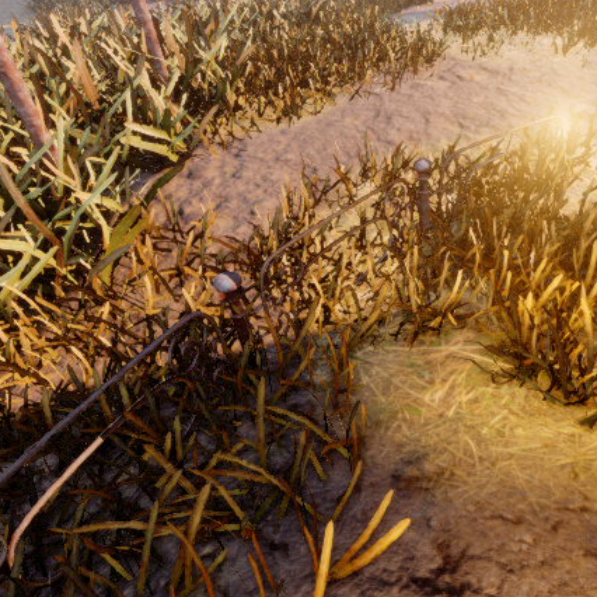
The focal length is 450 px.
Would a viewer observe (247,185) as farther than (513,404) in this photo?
Yes

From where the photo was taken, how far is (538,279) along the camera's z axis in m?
2.86

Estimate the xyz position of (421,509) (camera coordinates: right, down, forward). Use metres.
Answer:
(0.46, 0.77, 1.60)

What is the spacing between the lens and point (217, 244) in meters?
4.18

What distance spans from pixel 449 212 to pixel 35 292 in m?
3.63

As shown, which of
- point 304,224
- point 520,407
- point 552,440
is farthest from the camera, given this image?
point 304,224

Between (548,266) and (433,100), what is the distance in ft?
11.3

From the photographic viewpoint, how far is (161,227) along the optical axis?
420cm

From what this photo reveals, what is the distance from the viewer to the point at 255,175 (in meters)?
4.90

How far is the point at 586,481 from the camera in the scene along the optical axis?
60.3 inches

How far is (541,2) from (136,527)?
9.85 metres

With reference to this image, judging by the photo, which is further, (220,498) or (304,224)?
(304,224)

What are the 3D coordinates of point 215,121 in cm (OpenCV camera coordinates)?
(-101, -224, 583)

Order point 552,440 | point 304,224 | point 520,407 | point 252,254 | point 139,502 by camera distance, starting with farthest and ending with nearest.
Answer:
point 304,224 → point 252,254 → point 139,502 → point 520,407 → point 552,440

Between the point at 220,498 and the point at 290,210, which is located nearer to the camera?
the point at 220,498

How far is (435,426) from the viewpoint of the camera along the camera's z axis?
2093mm

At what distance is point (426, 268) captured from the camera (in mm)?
3662

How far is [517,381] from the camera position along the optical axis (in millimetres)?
2290

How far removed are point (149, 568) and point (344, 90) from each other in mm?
5645

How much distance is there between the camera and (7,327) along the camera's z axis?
3.82 m

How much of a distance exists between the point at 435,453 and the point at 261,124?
5.00m

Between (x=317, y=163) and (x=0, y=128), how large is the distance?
3616 millimetres

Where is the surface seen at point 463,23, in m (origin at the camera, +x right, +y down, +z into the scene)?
(2.93, -4.88, 7.59)
